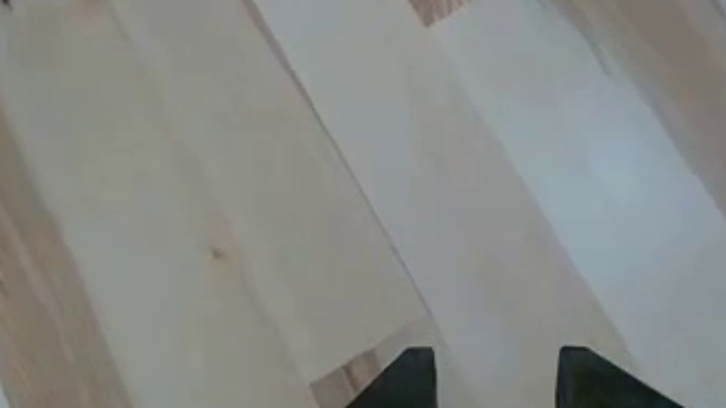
> Need depth of the point at x=152, y=268 from the camera.
23.5 cm
> Find the distance between the point at x=448, y=404 and the camera.
20.3 cm
> How far does the point at x=378, y=23 lie from the point of view of this shot?
23.9 cm
> The point at x=264, y=205 from the point at x=152, y=268, distance?
4.2 cm
> Is the camera more than 15 cm away from the point at x=51, y=34? (Y/N)
Y
> what's the real distance the point at x=448, y=404 to the point at x=51, y=34
18.9 cm
